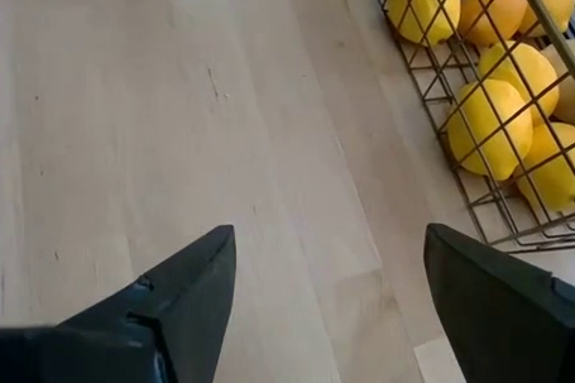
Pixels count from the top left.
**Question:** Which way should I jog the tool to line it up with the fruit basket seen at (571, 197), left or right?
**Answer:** Should be right.

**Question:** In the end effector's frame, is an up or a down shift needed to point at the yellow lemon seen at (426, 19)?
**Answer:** In the gripper's frame, the vertical direction toward the yellow lemon seen at (426, 19) is up.

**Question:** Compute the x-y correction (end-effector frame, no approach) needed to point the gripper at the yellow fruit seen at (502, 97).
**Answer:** 13.0 cm to the right and 1.2 cm up to line up with the yellow fruit seen at (502, 97).

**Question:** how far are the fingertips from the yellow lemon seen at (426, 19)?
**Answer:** Distance is 24.8 cm.

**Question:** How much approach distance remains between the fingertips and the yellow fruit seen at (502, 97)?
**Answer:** Roughly 17.4 cm.

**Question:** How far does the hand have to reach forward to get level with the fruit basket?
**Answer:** Around 14.7 cm forward.

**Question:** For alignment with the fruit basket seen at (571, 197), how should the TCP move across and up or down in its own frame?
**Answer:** Aligning the claw with the fruit basket seen at (571, 197) in the tool frame takes 17.3 cm to the right and 4.7 cm down.

